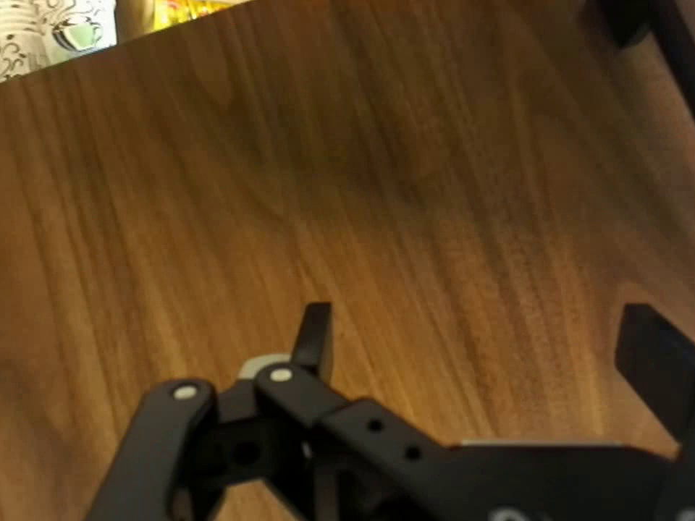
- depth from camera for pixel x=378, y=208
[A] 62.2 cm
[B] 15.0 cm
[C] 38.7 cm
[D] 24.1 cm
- D
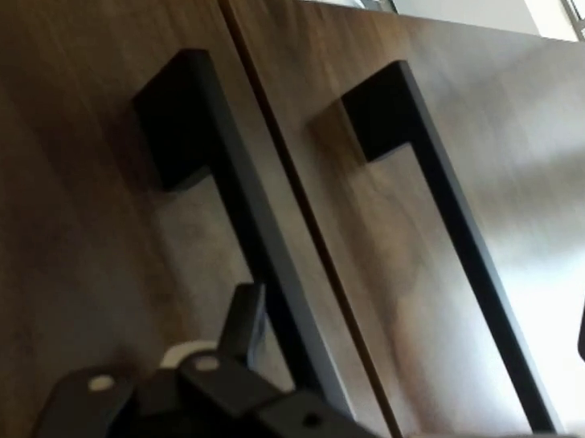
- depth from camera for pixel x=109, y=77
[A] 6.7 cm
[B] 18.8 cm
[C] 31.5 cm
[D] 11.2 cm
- B
